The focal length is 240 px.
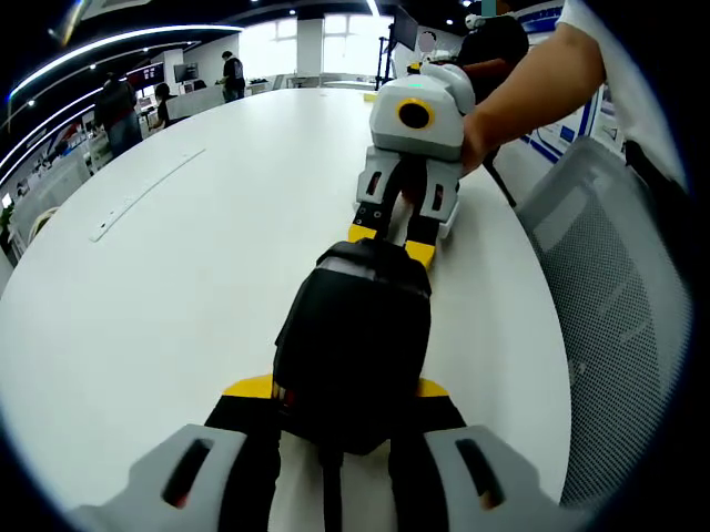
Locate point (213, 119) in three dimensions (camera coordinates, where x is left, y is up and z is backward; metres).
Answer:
(0.479, 0.547, -0.614)

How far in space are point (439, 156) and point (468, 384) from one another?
174 mm

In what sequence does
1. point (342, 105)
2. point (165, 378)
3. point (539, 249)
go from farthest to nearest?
point (342, 105) > point (539, 249) > point (165, 378)

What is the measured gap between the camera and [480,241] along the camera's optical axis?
0.221m

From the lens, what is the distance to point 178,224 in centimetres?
20.9

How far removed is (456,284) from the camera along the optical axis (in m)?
0.179

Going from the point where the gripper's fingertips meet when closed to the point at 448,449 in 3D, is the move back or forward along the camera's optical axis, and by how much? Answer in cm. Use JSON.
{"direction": "back", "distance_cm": 6.7}

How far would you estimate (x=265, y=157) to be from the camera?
0.325 meters

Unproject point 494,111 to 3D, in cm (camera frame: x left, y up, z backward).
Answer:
(-17.5, 18.8, -18.7)

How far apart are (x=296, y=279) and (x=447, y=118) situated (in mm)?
165

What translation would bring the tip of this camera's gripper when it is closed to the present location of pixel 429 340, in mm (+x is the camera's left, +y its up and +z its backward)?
(-52, 11, -30)

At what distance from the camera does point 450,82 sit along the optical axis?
0.122 m

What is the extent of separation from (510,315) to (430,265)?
85 mm

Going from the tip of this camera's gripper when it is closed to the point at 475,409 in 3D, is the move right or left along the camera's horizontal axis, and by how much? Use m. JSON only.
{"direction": "right", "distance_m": 0.078}

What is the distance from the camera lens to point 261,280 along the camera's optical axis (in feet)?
0.552

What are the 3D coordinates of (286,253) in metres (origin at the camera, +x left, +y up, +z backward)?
(0.049, 0.014, -0.189)

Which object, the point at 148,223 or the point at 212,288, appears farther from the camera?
the point at 148,223

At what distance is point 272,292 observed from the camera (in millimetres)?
163

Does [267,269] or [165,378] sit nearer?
[165,378]

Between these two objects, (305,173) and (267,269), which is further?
(305,173)

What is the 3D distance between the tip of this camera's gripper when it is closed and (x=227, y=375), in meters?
0.076

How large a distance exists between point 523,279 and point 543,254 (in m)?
0.109

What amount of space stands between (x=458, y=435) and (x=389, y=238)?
0.175 meters

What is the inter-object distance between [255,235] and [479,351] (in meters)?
0.208

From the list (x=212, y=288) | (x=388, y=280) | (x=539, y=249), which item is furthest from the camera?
(x=539, y=249)

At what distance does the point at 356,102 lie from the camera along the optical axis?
0.797m

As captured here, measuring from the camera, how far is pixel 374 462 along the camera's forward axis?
0.306 feet
